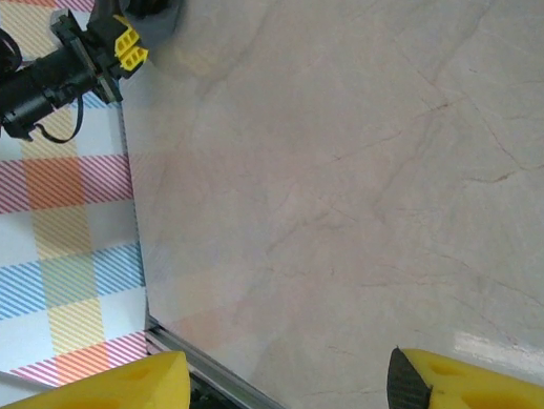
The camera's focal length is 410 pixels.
Need to know if the surface at (365, 120) is further from the camera than the surface at (137, 240). -> nope
I want to know how far the surface at (423, 20) is from the camera. Reply in plain English. -> The depth at the surface at (423, 20) is 24.5 cm.
What's the depth to the surface at (272, 388)? Reply in plain English. -> The camera is separated from the surface at (272, 388) by 44.4 cm.
